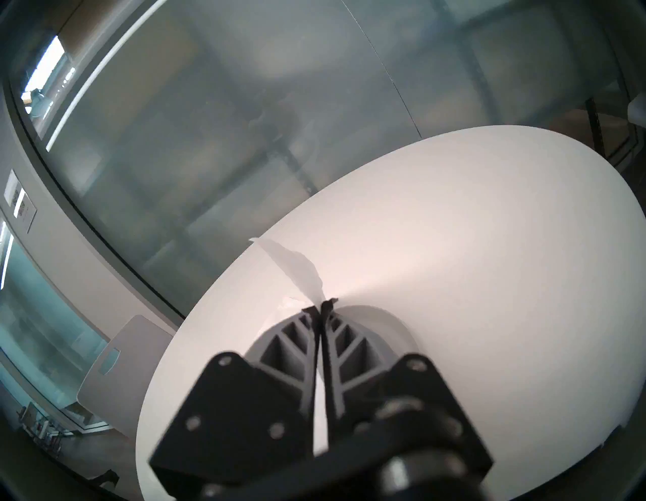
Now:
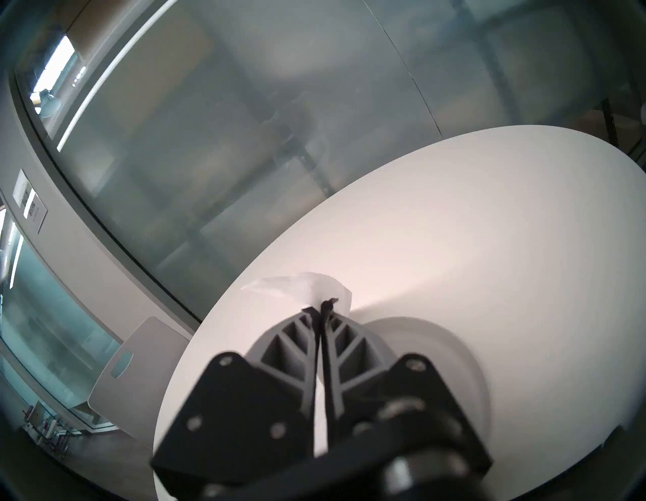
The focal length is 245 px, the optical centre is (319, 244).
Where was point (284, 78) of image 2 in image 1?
[269, 79]
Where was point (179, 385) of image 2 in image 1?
[163, 377]
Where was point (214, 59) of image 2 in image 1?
[200, 60]
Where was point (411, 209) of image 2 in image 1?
[385, 205]
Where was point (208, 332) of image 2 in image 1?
[192, 326]
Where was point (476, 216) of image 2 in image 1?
[441, 210]
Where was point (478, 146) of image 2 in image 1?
[452, 146]
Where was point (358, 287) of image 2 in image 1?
[332, 278]
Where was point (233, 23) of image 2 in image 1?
[220, 25]
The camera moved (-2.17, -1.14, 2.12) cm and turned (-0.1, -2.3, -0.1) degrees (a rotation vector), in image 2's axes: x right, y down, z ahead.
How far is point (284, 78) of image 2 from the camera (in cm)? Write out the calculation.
In image 1: (269, 79)
Lens distortion: too large to triangulate
Depth ≈ 75.2 cm
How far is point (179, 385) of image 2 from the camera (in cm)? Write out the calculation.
In image 1: (163, 377)
Lens distortion: too large to triangulate
Depth ≈ 44.0 cm
